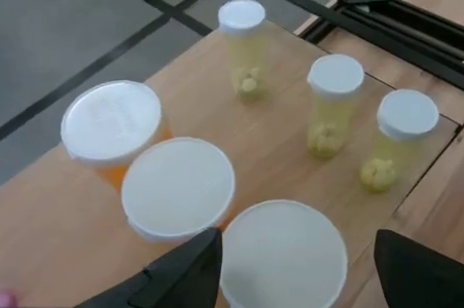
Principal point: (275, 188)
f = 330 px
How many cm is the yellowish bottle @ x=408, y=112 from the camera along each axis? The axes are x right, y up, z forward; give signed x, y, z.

[6.0, 3.4, 14.9]

